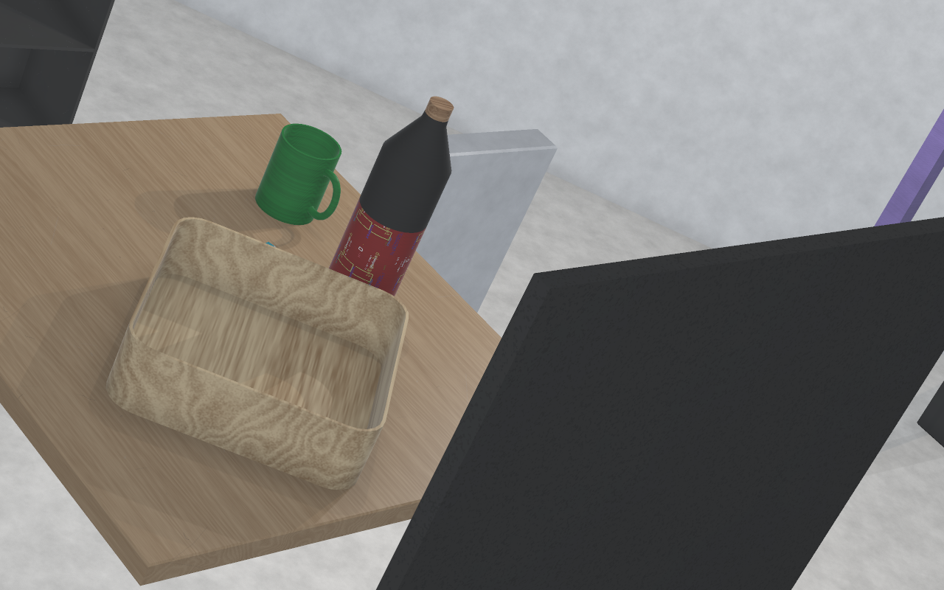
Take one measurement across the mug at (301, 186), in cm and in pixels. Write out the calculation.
Real size: about 13.1 cm
Endpoints: (287, 223), (324, 132)
Size in the image = sqrt((324 - 287)^2 + (223 - 132)^2) = 98 px
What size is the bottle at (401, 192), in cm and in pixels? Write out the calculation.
Real size: about 24.7 cm
Endpoints: (363, 281), (443, 98)
Size in the image = sqrt((443 - 363)^2 + (281 - 98)^2) = 200 px
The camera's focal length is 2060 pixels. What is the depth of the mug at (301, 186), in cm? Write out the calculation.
Distance from the camera = focal length * real size / size in the image = 2060 * 13.1 / 98 = 275.4 cm
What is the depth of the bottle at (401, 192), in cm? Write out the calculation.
Distance from the camera = focal length * real size / size in the image = 2060 * 24.7 / 200 = 254.4 cm
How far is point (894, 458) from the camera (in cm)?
475.7
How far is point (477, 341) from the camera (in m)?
2.617
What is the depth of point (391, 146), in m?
2.417
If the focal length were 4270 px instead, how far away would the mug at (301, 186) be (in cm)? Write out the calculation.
Distance from the camera = focal length * real size / size in the image = 4270 * 13.1 / 98 = 570.8 cm
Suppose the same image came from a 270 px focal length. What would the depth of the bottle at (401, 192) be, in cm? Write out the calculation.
Distance from the camera = focal length * real size / size in the image = 270 * 24.7 / 200 = 33.3 cm
